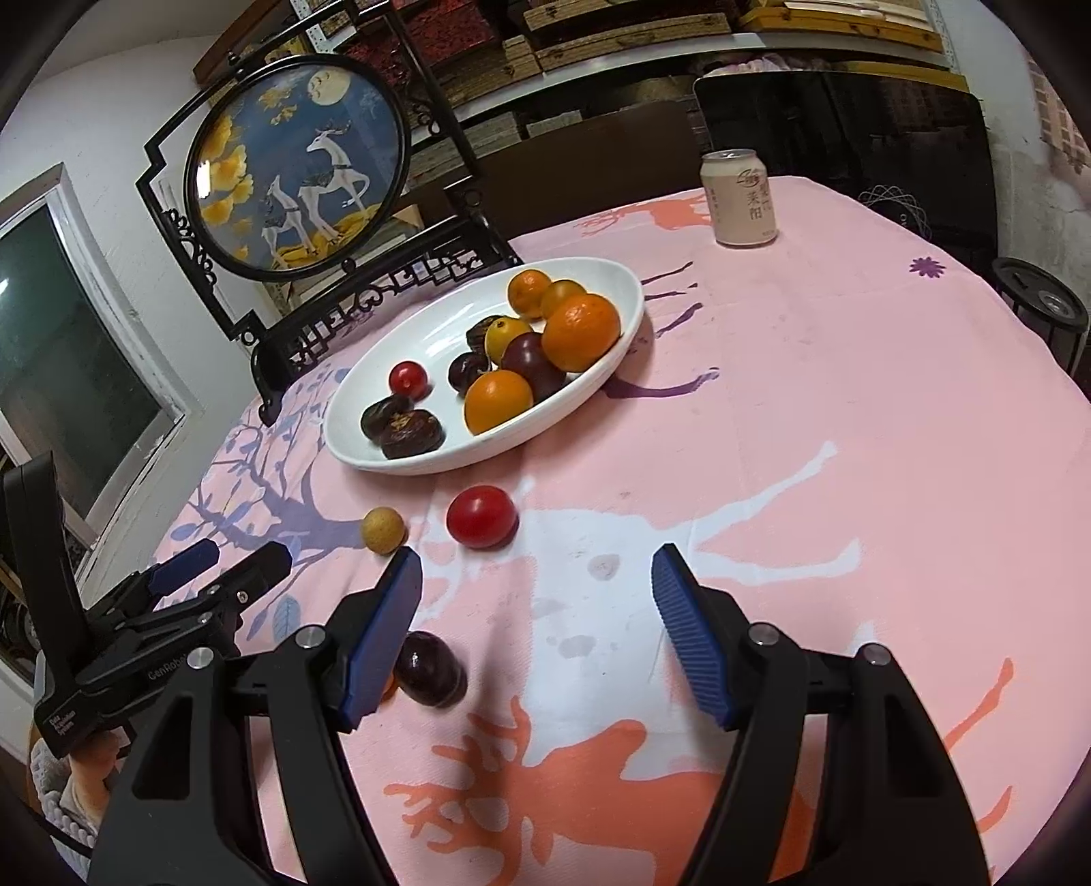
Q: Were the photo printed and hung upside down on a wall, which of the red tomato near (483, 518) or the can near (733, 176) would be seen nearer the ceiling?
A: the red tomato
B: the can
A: A
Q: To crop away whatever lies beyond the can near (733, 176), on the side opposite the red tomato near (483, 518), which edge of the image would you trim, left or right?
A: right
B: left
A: A
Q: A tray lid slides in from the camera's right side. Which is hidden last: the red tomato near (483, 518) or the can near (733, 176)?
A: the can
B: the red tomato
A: B
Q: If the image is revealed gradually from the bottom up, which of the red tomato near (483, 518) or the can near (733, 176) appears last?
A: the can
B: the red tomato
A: A
